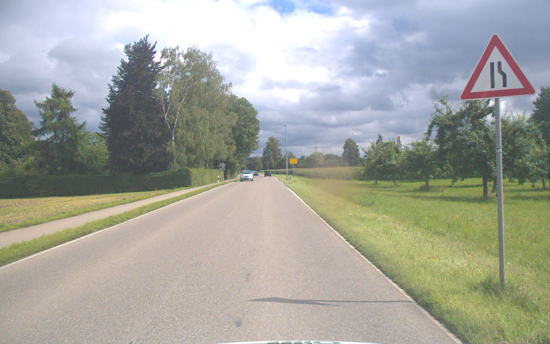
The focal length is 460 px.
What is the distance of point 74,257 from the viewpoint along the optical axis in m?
8.46

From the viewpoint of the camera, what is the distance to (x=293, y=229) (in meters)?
11.8

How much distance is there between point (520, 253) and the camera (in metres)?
8.51

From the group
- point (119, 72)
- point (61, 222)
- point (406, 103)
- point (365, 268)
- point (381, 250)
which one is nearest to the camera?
point (406, 103)

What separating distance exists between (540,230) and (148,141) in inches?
2288

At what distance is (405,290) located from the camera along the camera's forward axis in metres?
5.82

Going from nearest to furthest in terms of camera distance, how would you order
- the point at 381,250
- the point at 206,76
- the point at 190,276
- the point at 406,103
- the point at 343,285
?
the point at 406,103 < the point at 343,285 < the point at 190,276 < the point at 381,250 < the point at 206,76

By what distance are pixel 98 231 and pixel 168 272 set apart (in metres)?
6.19

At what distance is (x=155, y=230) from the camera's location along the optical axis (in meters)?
12.0

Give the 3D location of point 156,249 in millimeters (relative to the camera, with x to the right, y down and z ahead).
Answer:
(-2424, 1499, 9089)

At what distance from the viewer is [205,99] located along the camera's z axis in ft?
250

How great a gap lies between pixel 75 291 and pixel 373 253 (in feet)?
15.9

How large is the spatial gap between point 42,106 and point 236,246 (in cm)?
6783

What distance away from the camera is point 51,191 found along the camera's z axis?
6369 centimetres

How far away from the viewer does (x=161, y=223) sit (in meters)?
13.7

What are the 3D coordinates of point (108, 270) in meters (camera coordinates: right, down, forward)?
(-2.63, 1.48, 7.13)

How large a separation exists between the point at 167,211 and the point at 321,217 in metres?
6.40

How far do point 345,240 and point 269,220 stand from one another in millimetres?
4133

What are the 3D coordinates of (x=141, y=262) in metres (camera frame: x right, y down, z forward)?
(-2.30, 1.48, 7.74)

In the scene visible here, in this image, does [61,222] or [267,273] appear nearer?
[267,273]

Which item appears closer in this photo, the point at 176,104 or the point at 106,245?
the point at 106,245

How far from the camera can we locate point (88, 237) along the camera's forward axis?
11.1 m

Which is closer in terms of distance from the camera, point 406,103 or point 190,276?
point 406,103
